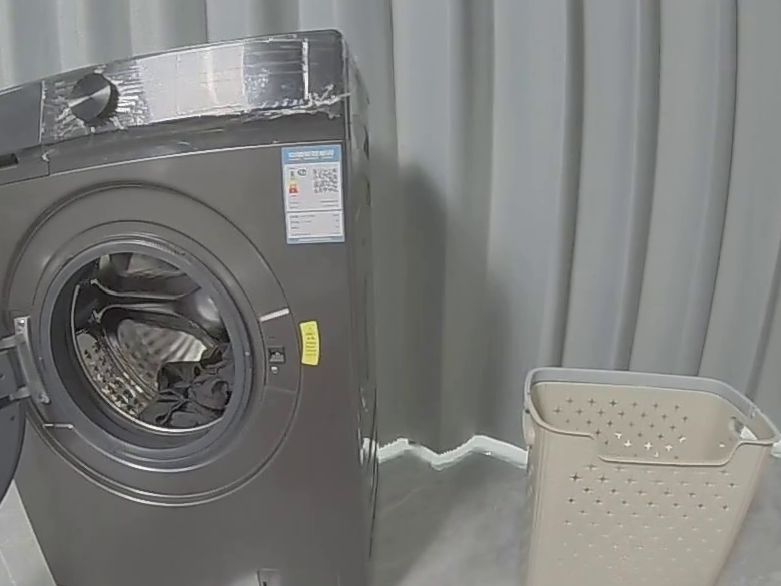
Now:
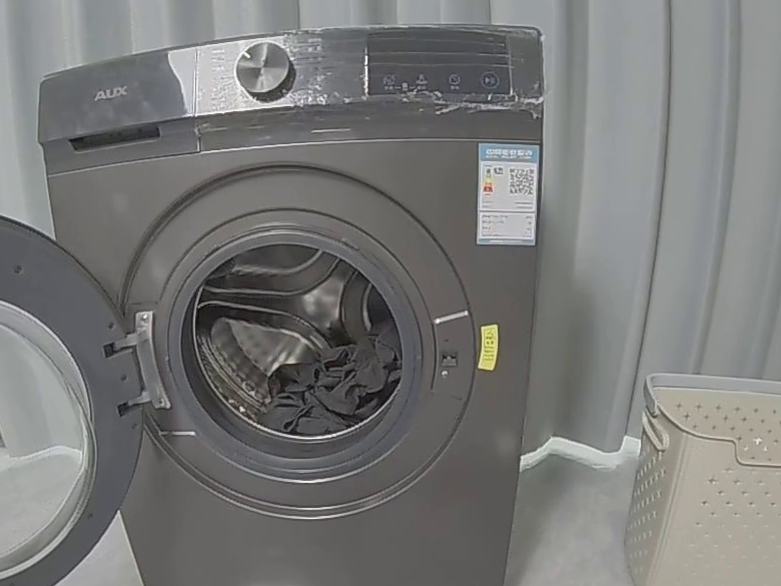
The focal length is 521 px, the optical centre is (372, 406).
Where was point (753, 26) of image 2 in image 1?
[669, 9]
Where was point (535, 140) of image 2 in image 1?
[337, 140]
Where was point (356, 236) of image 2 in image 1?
[184, 243]
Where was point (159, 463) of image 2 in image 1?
[45, 452]
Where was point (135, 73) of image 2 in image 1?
[0, 108]
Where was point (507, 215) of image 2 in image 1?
[314, 215]
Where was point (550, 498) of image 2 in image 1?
[457, 494]
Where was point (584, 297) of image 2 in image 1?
[497, 292]
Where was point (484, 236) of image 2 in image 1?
[294, 236]
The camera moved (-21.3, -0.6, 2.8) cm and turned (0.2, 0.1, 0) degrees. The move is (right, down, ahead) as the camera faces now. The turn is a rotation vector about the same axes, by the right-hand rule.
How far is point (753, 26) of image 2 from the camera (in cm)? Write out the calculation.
Same point in image 1: (669, 9)
Lens distortion: too large to triangulate
Estimated depth ~ 83.8 cm
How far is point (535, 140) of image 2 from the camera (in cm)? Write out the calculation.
Same point in image 1: (337, 140)
Lens distortion: too large to triangulate
Estimated depth ~ 50.8 cm
